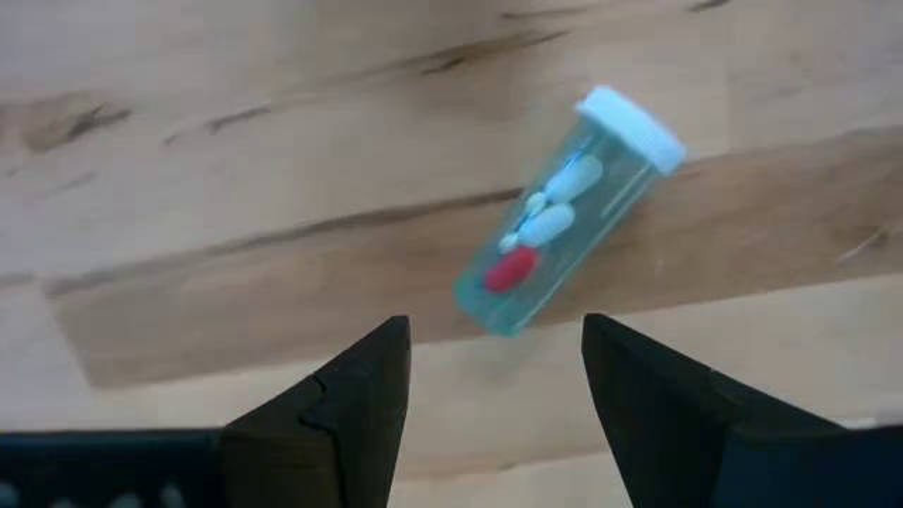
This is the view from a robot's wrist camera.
Centering the tool tip on the white cap at (632, 129) calls for a sideways translation of 0.032 meters to the right.
In end-effector coordinates, the vertical delta from the gripper's pointing axis to the white cap at (632, 129) is 0.045 meters up.
The white cap at (632, 129) lies ahead of the gripper tips, along the gripper axis, by 0.020 meters.
